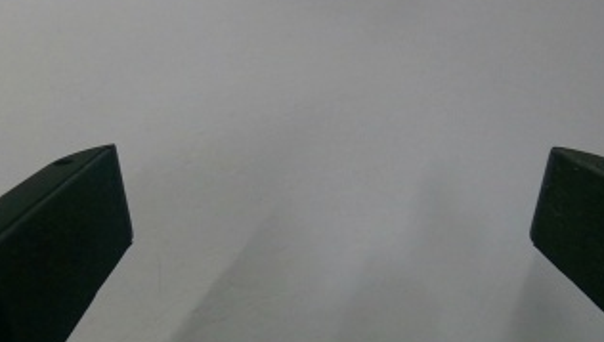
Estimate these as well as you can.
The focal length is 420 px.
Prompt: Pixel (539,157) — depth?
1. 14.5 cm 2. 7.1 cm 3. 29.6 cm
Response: 1.

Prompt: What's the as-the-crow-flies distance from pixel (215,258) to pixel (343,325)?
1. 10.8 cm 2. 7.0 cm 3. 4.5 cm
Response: 3.

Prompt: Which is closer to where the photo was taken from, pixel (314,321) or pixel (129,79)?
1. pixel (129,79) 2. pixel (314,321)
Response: 2.

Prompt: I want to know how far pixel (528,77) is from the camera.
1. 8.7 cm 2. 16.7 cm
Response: 2.

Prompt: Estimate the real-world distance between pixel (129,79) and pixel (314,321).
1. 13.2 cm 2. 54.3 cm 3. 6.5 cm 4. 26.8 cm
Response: 1.

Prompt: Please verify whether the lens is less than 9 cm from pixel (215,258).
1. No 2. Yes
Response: 1.

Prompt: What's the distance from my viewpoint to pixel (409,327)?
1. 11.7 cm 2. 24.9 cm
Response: 1.

